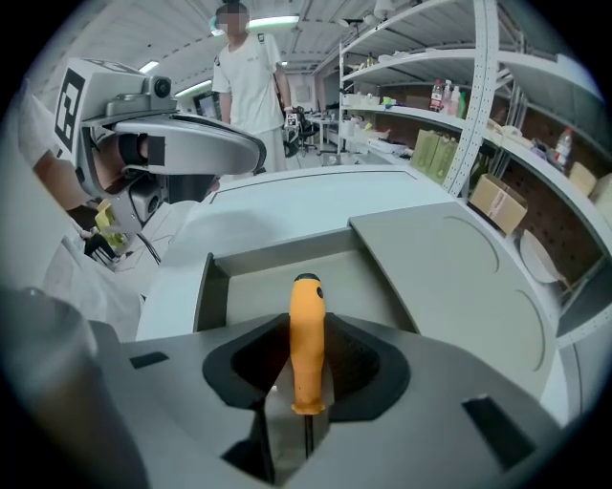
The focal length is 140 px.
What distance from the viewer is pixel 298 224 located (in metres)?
0.203

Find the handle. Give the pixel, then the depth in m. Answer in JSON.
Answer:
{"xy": [306, 329], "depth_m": 0.094}

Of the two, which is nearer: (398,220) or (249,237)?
(398,220)

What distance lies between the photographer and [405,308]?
0.077m

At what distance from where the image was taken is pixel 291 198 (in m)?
0.258

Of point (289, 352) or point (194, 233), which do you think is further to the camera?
point (194, 233)

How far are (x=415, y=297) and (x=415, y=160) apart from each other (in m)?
1.222

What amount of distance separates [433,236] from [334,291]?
4.38 inches

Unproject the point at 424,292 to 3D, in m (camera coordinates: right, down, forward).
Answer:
(0.079, 0.033, 0.080)

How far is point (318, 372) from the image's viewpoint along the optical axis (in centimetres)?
8.2

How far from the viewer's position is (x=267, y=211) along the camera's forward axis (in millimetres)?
230

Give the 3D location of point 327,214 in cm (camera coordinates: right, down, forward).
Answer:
(3.1, -4.6, 21.9)

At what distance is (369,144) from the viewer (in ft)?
4.093

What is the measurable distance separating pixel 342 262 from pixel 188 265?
7.63 inches

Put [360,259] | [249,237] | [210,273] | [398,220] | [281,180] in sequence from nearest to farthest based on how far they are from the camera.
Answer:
[210,273] < [398,220] < [360,259] < [249,237] < [281,180]

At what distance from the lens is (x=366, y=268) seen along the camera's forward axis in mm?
144

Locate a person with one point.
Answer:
(251, 81)

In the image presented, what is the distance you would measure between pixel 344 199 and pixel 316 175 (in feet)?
0.417

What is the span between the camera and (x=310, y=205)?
0.237m
